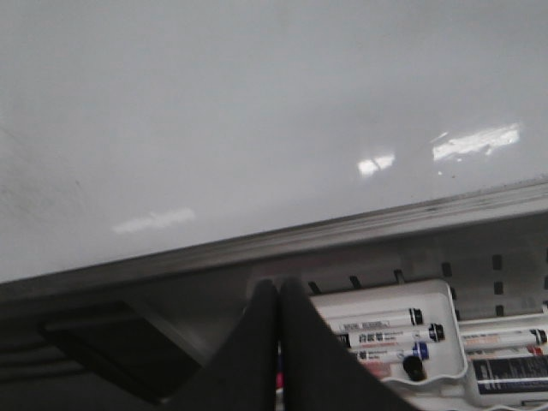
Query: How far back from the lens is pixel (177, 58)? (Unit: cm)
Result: About 29.4 cm.
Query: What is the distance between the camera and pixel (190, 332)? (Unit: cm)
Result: Somewhere near 48.1 cm.
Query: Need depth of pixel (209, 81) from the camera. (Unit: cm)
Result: Roughly 28.8 cm.
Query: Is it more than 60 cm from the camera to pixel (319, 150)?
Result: nope
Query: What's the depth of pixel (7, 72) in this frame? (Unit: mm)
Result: Depth: 345 mm.
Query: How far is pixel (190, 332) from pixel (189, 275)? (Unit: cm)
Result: ~19.7 cm
